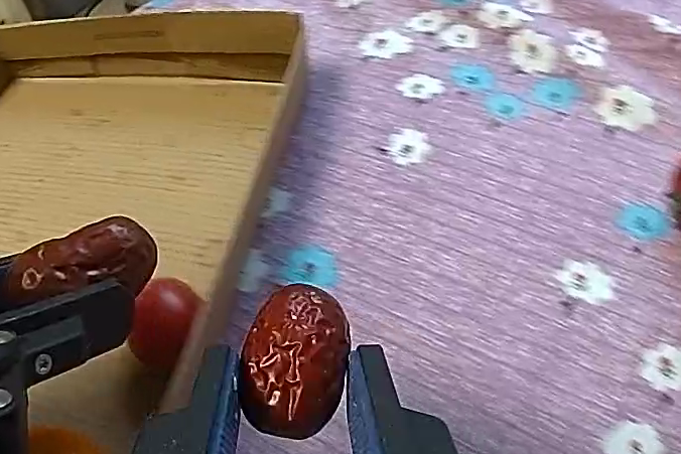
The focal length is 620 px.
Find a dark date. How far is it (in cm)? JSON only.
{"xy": [297, 344], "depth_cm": 11.7}
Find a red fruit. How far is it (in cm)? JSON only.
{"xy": [162, 312], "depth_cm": 19.9}
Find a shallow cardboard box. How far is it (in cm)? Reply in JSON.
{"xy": [56, 126], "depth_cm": 31.8}
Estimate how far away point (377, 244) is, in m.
0.23
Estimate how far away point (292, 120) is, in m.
0.27
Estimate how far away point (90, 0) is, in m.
2.18
